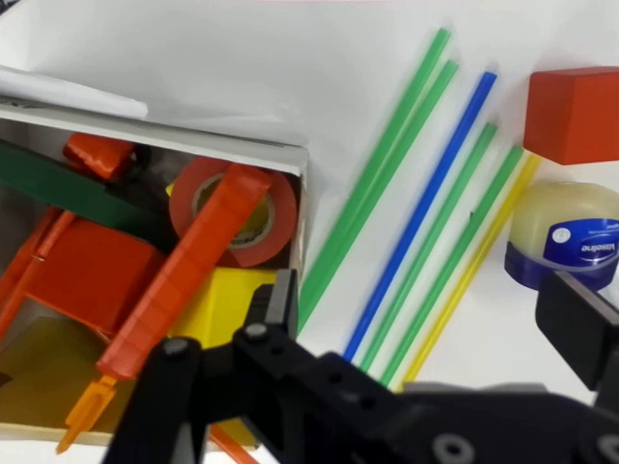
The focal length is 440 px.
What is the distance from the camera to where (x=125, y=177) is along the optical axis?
0.27 m

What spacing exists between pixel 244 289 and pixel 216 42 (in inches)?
5.83

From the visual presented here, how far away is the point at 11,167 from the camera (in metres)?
0.21

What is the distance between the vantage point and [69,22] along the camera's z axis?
263 millimetres

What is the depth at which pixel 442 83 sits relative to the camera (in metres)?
0.28

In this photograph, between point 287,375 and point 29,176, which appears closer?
point 287,375

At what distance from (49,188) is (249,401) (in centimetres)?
16.7

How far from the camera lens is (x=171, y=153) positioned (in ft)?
0.95

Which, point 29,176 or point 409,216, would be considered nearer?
point 29,176

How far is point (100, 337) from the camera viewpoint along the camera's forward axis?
32.9 cm

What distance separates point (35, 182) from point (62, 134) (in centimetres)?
8.1

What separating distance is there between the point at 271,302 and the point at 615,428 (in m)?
0.09

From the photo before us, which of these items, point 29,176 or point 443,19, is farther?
point 443,19

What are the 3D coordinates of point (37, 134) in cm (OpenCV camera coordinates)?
(-17.0, -6.1, 28.4)

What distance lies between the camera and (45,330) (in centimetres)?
32.6

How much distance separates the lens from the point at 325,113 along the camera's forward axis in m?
0.28

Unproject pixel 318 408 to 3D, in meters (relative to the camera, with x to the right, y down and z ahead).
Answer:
(0.002, 0.034, 0.086)

